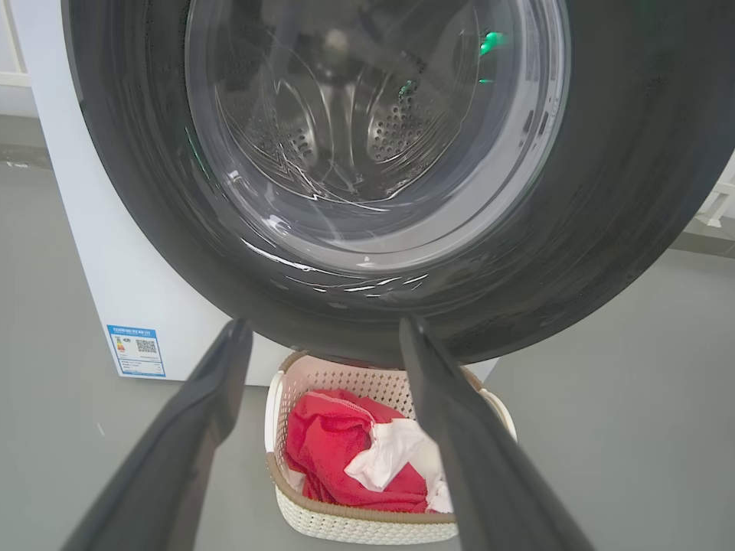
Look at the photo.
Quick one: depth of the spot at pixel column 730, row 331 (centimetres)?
99.0 cm.

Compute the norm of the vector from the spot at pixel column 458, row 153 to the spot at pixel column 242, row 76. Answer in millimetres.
235 mm.

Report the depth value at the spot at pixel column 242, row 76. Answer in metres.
0.344 m.

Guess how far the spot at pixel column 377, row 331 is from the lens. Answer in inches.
15.8 in.

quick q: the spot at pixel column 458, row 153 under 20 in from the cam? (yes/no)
Yes.

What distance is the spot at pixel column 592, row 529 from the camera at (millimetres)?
533 mm.

